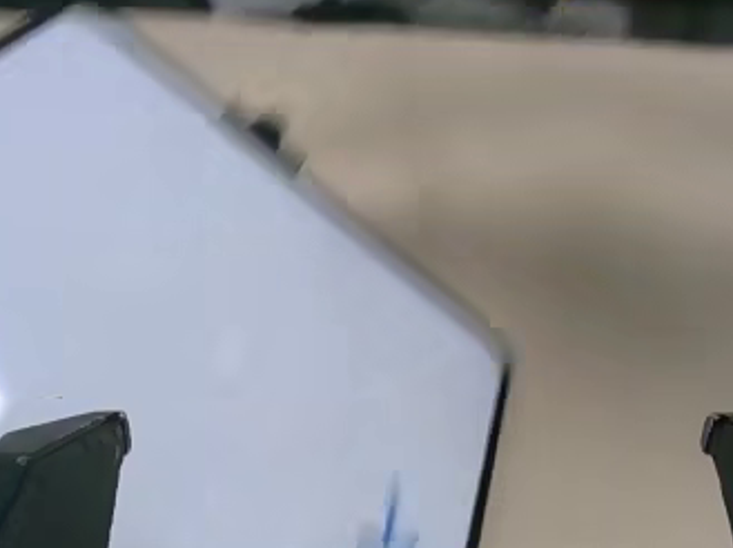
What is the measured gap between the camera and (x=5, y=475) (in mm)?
70

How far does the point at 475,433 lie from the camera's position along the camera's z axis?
0.32m

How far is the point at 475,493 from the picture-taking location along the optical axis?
0.980 ft

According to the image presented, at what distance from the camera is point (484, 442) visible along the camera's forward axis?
32.0 centimetres

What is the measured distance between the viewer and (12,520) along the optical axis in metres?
0.07

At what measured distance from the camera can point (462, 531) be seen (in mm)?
281
